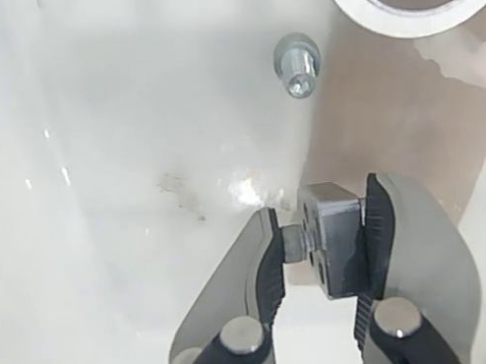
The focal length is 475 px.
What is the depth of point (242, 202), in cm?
15.8
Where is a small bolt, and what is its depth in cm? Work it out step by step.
Location: (295, 65)
Opposite edges: (297, 32), (297, 98)
Size in pixels = 98 - 32 = 66 px
Real size ≈ 1.7 cm
Distance from the camera = focal length × real size / size in pixels = 475 × 1.7 / 66 = 12.2 cm
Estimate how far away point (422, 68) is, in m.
0.14
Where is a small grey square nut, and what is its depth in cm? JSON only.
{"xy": [331, 248], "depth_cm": 12.2}
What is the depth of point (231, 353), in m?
0.09
